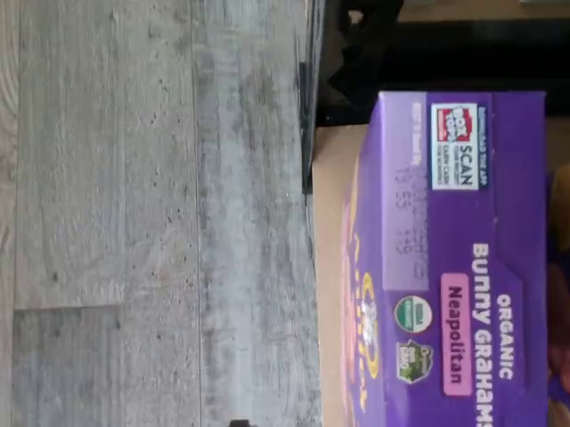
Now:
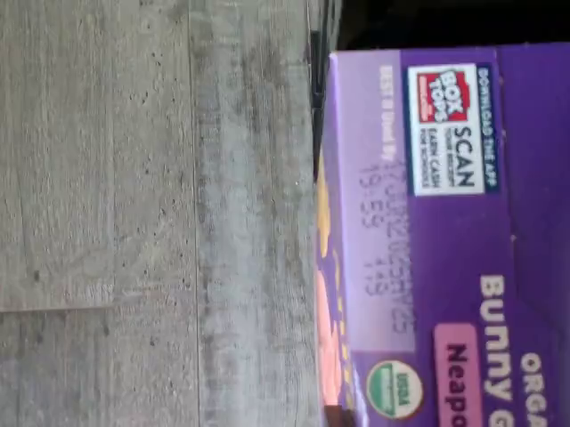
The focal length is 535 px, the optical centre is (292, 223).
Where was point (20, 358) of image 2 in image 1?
[39, 351]
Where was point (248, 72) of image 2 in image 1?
[245, 97]
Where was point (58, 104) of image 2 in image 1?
[75, 124]
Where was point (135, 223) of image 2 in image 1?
[144, 230]
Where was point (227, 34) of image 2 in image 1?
[226, 63]
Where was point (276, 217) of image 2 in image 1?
[269, 224]
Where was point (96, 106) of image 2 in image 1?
[110, 126]
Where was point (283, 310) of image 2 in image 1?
[276, 307]
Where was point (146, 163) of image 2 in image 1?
[154, 176]
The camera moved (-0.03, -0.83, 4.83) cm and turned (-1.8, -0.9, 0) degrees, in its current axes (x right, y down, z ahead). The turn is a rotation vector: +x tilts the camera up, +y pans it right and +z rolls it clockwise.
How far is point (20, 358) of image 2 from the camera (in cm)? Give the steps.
Match in image 1: (39, 351)
Lens distortion: small
With the camera's turn undone = (39, 351) rotated by (1.8, 0.9, 0) degrees = (51, 333)
Parallax in x = 51 - 20 = 31 px
Pixels from centre = 51 - 292 = -241 px
Depth = (focal length × move right - pixels from centre × move ahead) / parallax = (535 × (-0.03) - (-241) × 4.83) / 31 = (-16.05 - (-1164.03)) / 31 = 1147.98 / 31 = 37.0 cm
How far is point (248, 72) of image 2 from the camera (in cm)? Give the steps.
Match in image 1: (245, 97)
Lens distortion: small
With the camera's turn undone = (245, 97) rotated by (1.8, 0.9, 0) degrees = (253, 79)
Parallax in y = 79 - 72 = 7 px, too small to triangulate
Estimated depth ≈ 38.9 cm
